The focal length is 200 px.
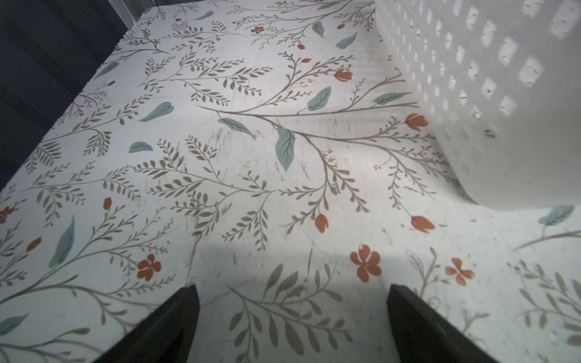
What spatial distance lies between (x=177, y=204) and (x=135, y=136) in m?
0.086

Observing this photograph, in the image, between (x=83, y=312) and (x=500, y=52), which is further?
(x=83, y=312)

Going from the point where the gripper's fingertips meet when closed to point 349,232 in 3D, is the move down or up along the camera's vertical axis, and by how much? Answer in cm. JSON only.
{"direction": "up", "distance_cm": 2.3}

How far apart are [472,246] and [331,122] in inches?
4.41

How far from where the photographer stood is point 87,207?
0.151 m

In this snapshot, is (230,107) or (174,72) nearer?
(230,107)

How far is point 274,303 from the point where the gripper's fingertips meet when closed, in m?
0.017

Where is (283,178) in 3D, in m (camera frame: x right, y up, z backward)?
(-0.004, 0.002, -0.142)

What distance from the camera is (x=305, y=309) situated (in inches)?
4.11

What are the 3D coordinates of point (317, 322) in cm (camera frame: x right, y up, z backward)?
(1.4, -6.5, -10.1)

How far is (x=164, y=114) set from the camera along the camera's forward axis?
18.9cm

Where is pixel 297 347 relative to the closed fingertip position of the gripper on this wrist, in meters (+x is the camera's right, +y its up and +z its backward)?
(0.003, -0.024, -0.002)

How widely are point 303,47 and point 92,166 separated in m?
0.218

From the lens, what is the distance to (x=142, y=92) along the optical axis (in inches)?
8.25

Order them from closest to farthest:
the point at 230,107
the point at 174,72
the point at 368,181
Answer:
1. the point at 368,181
2. the point at 230,107
3. the point at 174,72

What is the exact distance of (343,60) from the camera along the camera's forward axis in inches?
7.65

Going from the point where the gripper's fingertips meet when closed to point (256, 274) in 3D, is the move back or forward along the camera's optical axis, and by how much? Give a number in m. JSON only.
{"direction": "forward", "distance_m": 0.020}

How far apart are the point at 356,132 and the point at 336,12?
17.0 cm

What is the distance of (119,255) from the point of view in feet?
0.427

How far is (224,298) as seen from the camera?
11.1 cm

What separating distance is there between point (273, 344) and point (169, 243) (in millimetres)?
84

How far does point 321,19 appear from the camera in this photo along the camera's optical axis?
23.3cm

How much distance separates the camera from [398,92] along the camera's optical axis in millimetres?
166

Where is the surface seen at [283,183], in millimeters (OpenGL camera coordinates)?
(-5, -1, -140)

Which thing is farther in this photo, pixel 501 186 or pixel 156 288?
pixel 156 288

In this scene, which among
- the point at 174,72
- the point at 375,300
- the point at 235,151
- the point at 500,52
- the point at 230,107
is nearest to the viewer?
the point at 500,52
